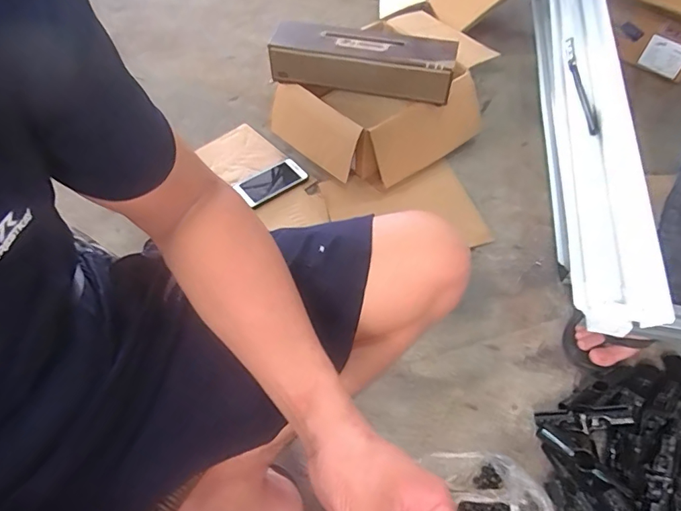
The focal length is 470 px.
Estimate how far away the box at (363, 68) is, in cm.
97.8
